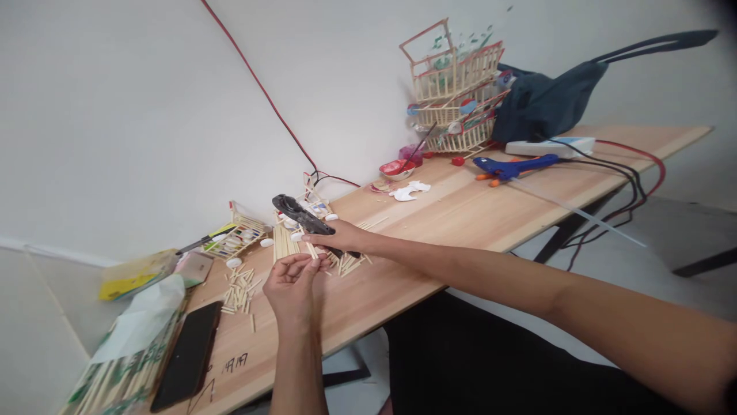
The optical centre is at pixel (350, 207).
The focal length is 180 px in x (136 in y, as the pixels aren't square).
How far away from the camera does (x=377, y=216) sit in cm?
43.3

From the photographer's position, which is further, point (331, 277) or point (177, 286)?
point (177, 286)

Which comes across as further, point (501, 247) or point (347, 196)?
point (347, 196)

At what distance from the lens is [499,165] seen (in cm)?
37.7

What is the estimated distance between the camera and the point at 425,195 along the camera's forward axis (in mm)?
433

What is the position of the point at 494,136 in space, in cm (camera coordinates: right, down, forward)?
(35.3, -22.9, 44.6)

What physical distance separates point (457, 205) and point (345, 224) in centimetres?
24.5

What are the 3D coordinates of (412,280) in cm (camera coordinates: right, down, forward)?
(9.9, 15.2, 28.9)

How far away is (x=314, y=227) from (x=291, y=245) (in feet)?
0.650

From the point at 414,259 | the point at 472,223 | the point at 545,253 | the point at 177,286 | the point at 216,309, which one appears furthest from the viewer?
the point at 545,253

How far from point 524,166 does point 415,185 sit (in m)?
0.206

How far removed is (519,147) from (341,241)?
0.492m

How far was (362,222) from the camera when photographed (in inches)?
17.08

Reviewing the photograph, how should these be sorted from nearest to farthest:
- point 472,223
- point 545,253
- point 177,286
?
point 472,223, point 177,286, point 545,253

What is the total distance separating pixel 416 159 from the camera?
1.754ft

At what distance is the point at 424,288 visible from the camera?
273mm

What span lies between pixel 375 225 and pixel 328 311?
0.743 ft

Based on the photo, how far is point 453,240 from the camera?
0.313 m

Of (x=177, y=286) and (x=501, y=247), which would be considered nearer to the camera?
(x=501, y=247)

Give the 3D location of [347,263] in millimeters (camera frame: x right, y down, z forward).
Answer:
(-4, 144, 353)

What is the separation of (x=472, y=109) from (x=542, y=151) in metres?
0.190

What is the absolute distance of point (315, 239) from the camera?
29.7 cm

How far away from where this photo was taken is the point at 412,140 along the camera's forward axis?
1.730 ft
